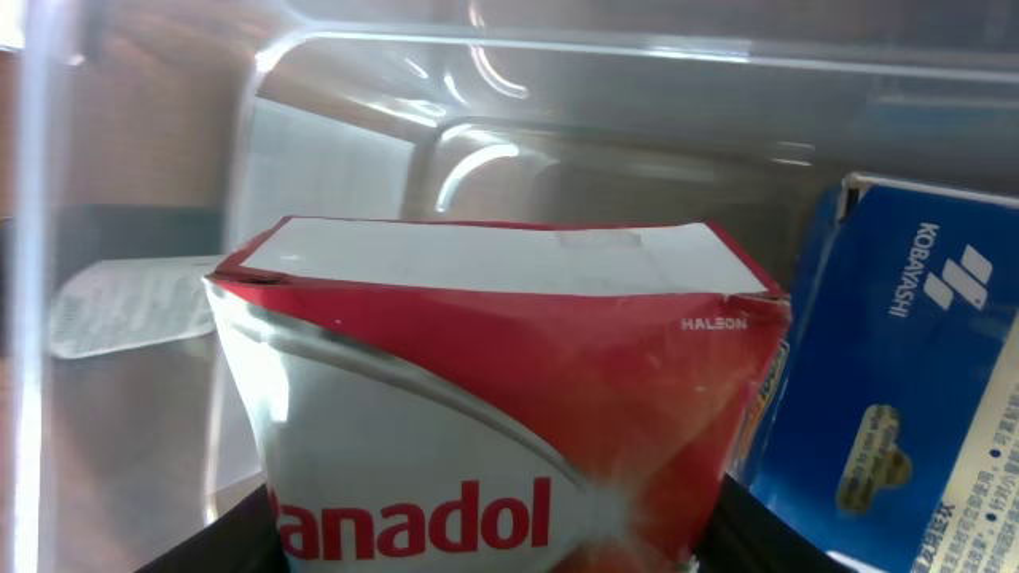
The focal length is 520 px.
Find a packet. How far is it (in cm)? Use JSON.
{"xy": [497, 374], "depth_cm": 6.0}
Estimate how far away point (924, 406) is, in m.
0.092
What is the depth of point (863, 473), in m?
0.097
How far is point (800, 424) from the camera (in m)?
0.103
